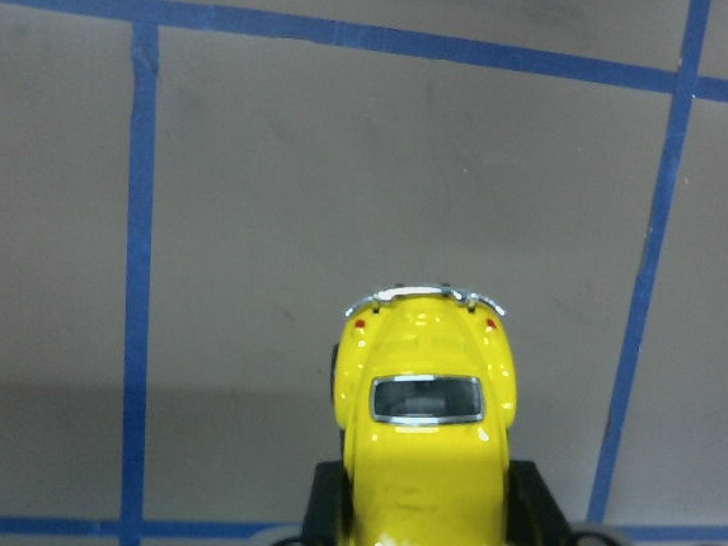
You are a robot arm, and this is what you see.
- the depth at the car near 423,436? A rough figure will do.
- The camera is 13 cm from the car near 423,436.
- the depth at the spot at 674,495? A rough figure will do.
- The camera is 32 cm from the spot at 674,495.
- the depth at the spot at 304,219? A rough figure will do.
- The camera is 27 cm from the spot at 304,219.
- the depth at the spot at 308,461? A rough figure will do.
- The camera is 29 cm from the spot at 308,461.
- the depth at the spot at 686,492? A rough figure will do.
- The camera is 32 cm from the spot at 686,492.
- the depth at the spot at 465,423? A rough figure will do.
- The camera is 13 cm from the spot at 465,423.
